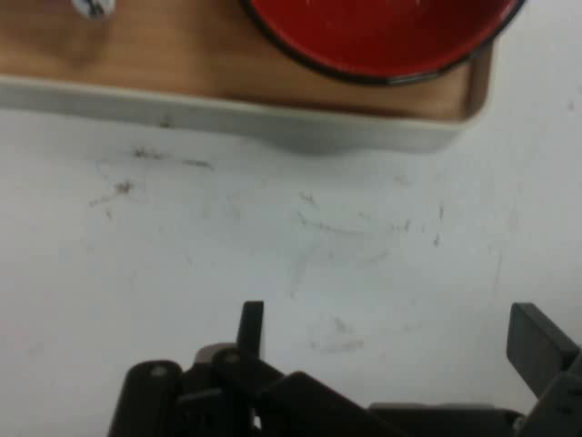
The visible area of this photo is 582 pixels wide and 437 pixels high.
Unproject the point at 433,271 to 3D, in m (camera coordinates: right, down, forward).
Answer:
(0.087, 0.033, 0.338)

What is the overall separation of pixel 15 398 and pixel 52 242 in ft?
0.330

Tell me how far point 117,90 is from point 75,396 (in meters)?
0.189

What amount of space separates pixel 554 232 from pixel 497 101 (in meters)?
0.086

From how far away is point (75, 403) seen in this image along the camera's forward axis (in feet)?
1.131

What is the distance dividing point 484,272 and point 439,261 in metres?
0.028

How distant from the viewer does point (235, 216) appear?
337 mm

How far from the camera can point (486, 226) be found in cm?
33.6

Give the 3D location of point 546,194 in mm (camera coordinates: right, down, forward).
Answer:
(154, -14, 335)

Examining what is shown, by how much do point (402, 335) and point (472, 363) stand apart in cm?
4.6

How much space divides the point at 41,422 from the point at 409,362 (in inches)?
9.13

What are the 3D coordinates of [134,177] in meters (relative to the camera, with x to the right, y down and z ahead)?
(-0.096, -0.024, 0.337)

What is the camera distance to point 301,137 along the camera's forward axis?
0.334m

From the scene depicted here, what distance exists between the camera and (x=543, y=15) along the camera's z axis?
1.081 feet

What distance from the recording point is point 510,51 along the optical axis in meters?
0.331

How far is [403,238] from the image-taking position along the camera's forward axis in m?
0.337

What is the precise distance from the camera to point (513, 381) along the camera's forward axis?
342mm

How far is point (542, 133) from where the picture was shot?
1.093ft
